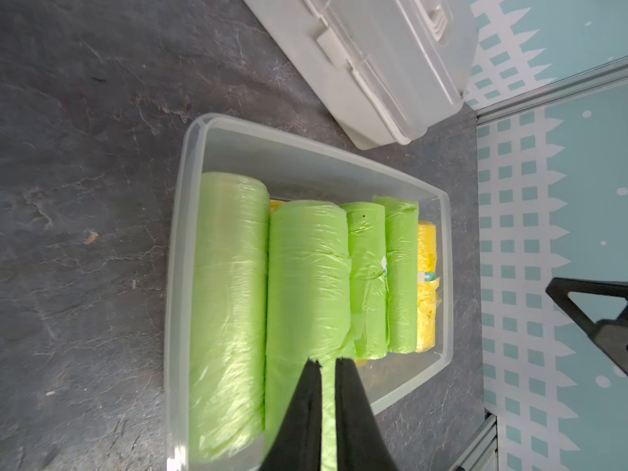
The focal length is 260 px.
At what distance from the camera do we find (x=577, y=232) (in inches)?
21.53

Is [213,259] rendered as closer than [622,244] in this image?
Yes

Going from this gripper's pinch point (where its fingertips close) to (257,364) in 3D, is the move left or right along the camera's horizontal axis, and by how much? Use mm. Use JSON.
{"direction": "left", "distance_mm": 35}

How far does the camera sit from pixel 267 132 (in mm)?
159

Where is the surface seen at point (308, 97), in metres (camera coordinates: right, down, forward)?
(-0.006, -0.150, 0.302)

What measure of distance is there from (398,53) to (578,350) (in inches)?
27.08

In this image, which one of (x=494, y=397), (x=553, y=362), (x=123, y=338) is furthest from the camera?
(x=494, y=397)

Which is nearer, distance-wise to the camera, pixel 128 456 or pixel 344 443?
pixel 344 443

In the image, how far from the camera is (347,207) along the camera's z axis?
0.755 feet

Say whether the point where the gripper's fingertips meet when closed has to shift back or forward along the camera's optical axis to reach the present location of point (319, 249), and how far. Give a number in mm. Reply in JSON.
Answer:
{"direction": "forward", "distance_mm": 56}

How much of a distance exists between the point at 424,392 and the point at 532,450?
408mm

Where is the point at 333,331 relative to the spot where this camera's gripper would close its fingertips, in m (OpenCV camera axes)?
(0.007, 0.001, 0.050)

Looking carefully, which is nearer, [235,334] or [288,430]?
[288,430]

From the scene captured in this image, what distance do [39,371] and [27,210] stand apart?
9.0 centimetres

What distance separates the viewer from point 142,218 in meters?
0.200

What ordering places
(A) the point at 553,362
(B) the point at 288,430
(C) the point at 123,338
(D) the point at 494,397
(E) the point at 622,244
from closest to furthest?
(B) the point at 288,430, (C) the point at 123,338, (E) the point at 622,244, (A) the point at 553,362, (D) the point at 494,397

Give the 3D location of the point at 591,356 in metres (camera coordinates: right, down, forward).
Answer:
(0.570, 0.233, 0.522)

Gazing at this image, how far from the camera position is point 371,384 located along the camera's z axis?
24.9 centimetres

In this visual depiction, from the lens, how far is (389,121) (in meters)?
0.282

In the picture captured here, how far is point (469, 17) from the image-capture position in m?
0.278

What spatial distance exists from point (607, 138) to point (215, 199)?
30.65 inches

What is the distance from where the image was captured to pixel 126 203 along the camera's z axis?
194mm

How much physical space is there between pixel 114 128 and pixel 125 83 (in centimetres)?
3.3

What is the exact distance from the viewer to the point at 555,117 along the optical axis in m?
0.584

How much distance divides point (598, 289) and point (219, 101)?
35.4 cm

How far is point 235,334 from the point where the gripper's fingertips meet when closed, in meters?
0.065

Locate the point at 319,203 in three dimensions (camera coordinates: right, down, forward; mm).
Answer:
(4, -18, 157)
